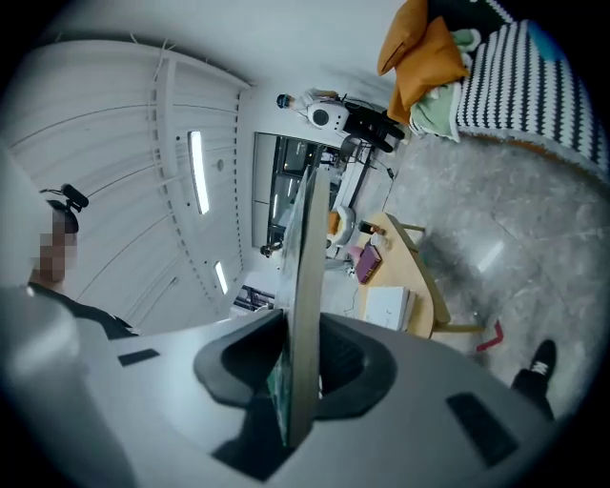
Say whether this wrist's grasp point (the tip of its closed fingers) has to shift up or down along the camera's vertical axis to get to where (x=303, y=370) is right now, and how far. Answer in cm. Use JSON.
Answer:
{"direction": "down", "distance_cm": 2.9}

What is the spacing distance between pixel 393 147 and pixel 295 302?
100.24 inches

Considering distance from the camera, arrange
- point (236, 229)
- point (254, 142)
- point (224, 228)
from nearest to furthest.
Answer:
point (254, 142) → point (224, 228) → point (236, 229)

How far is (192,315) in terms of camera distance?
2.677 metres

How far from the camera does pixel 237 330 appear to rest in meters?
0.067

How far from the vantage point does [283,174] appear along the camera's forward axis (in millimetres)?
3354

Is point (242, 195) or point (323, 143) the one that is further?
point (242, 195)

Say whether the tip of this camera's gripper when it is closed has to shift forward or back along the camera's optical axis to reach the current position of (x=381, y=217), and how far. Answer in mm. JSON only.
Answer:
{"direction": "forward", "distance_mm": 782}

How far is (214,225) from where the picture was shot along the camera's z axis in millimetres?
2983

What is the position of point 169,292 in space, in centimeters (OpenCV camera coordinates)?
(-220.0, 80.3, 195.3)

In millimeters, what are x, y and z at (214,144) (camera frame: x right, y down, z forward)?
(-1487, -1855, 2110)

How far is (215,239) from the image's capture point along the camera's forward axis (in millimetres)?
3177

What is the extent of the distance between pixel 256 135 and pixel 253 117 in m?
0.464

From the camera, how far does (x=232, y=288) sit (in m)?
4.580

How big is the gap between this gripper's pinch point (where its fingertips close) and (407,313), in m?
0.573

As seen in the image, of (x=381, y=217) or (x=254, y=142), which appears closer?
(x=381, y=217)

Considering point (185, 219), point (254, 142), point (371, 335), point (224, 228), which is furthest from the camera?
point (224, 228)

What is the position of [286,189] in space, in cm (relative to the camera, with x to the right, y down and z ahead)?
(-26.3, -148.3, 362.5)

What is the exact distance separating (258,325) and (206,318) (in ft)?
14.816

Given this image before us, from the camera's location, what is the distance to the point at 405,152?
1.319 meters

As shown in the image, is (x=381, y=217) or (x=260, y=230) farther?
(x=260, y=230)

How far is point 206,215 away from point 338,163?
3.048m

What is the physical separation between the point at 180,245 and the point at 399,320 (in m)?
2.918

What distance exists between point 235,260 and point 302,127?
418.8 cm

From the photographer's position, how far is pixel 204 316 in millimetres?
3220

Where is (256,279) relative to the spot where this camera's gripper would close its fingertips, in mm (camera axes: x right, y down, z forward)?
(-1576, 1310, 5484)

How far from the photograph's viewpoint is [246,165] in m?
3.089
